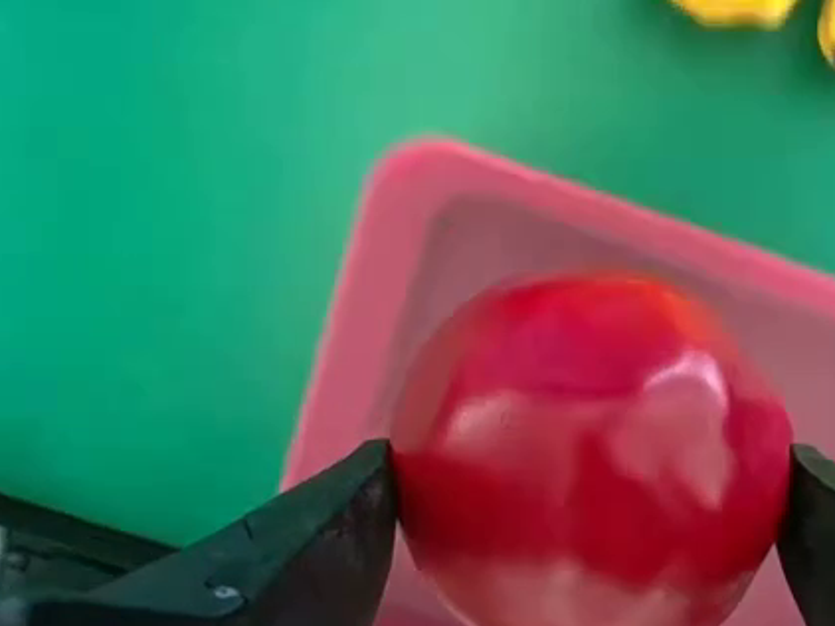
(1) Euclidean distance, fingertips → the fruit @ (x=590, y=426)?
Solution: Approx. 2.6 cm
